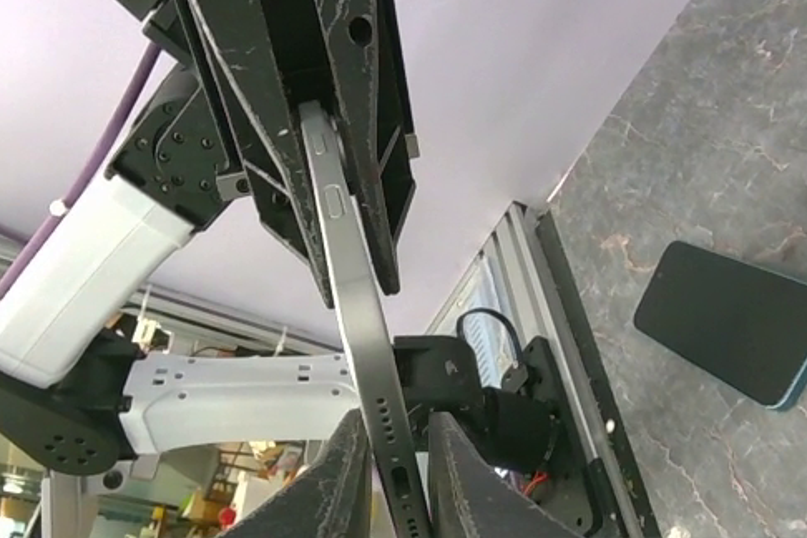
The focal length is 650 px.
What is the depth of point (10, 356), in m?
0.40
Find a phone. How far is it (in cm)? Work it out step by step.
Pixel: (744, 322)
Opposite edges: (709, 372), (762, 267)
Size in pixels = sqrt((762 - 709)^2 + (372 - 267)^2) = 118 px
Real size: about 7.0 cm
Distance = focal length * real size / size in pixels = 650 * 7.0 / 118 = 38.6 cm
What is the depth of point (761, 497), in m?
0.35
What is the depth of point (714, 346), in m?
0.40
